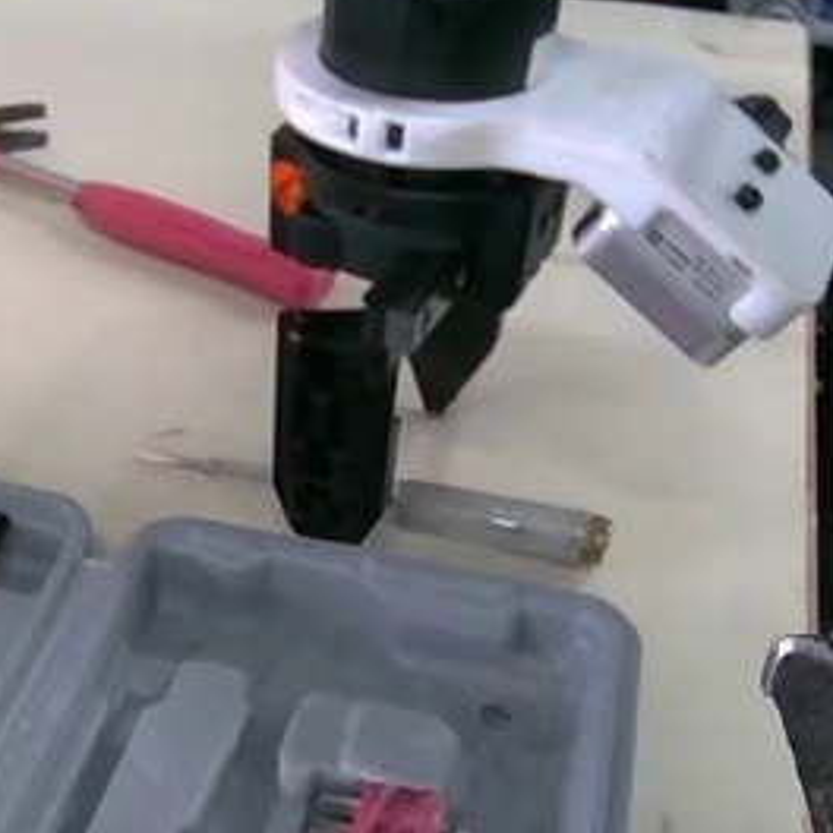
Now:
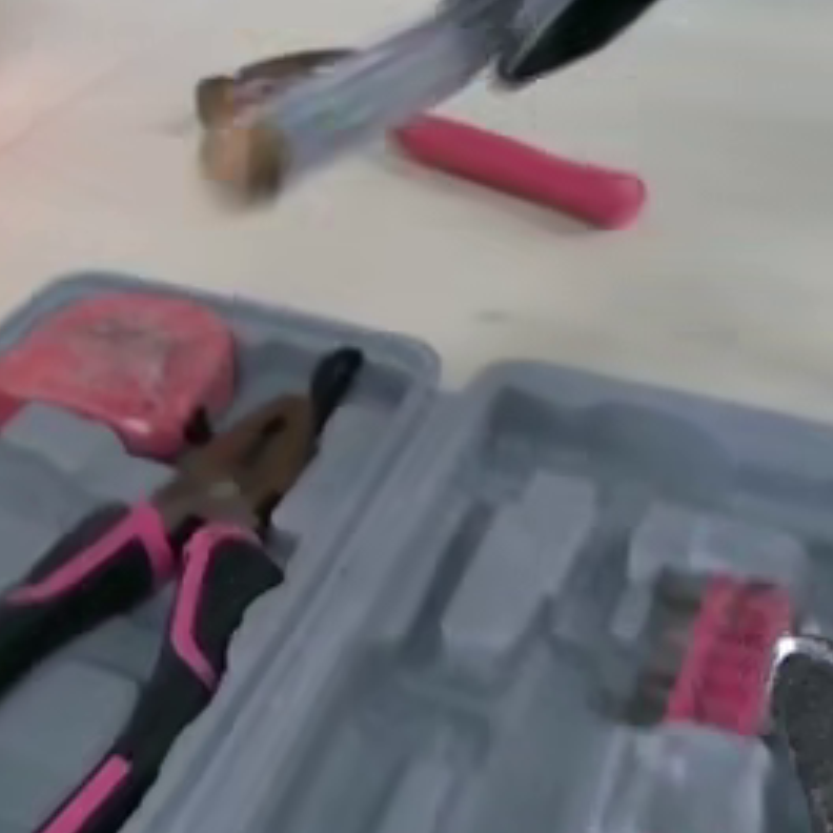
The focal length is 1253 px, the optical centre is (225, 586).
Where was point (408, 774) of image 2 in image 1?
out of view
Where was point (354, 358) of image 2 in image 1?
[0, 524]
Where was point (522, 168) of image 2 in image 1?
[210, 249]
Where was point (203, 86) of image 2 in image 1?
out of view
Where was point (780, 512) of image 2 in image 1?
[449, 677]
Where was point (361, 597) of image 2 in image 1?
out of view
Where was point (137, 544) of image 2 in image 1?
out of view
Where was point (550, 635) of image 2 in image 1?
out of view
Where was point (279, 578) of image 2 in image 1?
out of view
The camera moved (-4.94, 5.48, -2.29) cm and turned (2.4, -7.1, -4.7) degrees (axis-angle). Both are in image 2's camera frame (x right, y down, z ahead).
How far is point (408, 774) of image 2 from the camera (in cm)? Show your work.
Same point in image 1: out of view, so can't triangulate
Depth ≈ 23.4 cm
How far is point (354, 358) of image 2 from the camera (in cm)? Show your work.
Same point in image 1: (0, 524)
Lens distortion: small
With the camera's turn undone = (0, 524) rotated by (-2.4, 7.1, 4.7) degrees = (161, 565)
Shift in y = 565 - 358 = 207 px
Pixels from centre = 565 - 586 = -21 px
Depth = (focal length * move down - pixels from centre * move ahead) / shift = (1253 * 5.48 - (-21) * (-2.29)) / 207 = (6866.44 - 48.09) / 207 = 6818.35 / 207 = 32.9 cm
